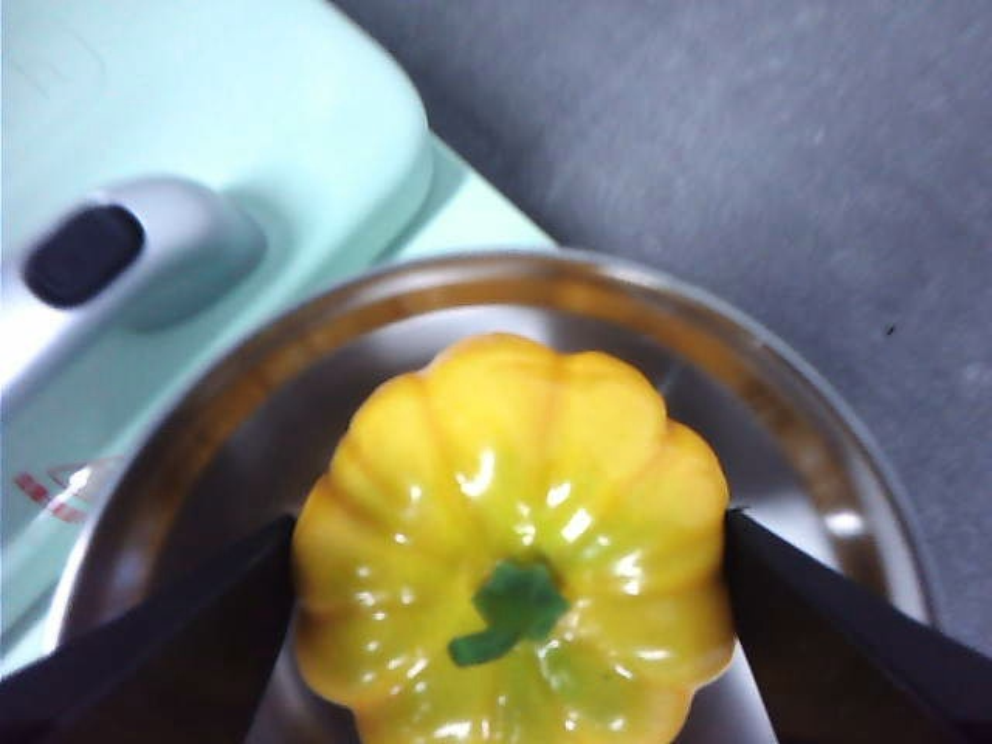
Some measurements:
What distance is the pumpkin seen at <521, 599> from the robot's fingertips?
0.7 in
